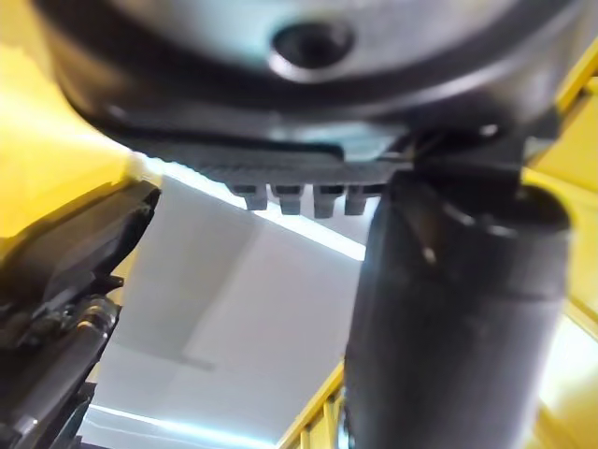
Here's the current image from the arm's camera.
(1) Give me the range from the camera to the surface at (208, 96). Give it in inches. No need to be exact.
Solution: 2 inches
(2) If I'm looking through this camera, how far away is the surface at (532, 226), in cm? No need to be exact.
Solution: 4 centimetres
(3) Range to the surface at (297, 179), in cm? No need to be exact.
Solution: 7 centimetres
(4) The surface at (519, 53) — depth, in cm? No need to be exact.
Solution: 4 centimetres
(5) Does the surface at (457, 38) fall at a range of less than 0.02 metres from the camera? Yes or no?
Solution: no
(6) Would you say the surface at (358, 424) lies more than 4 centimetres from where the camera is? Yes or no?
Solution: yes
